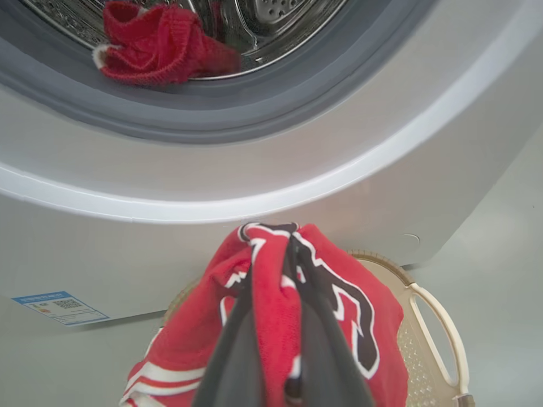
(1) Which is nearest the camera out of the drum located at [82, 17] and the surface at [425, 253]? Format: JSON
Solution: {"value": "drum located at [82, 17]"}
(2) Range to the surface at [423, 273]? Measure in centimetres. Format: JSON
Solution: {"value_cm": 44.0}
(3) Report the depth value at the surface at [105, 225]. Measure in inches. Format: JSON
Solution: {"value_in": 9.4}
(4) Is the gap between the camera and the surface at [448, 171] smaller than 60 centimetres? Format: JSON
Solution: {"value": true}
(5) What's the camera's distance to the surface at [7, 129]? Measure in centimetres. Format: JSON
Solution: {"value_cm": 17.8}
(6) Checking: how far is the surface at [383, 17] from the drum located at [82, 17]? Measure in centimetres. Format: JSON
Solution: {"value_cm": 23.0}
